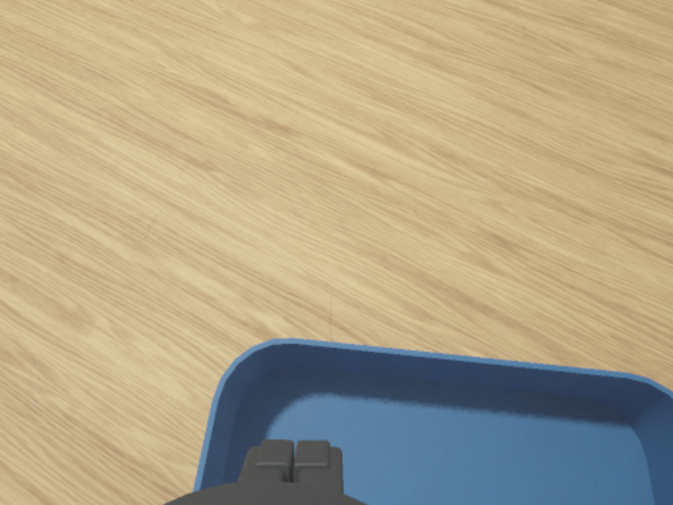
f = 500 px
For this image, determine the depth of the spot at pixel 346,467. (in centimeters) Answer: 29.8 centimeters
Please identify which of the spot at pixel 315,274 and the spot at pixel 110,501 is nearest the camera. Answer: the spot at pixel 110,501
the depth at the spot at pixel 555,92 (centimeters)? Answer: 43.8 centimeters
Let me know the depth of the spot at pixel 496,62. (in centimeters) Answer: 45.3 centimeters
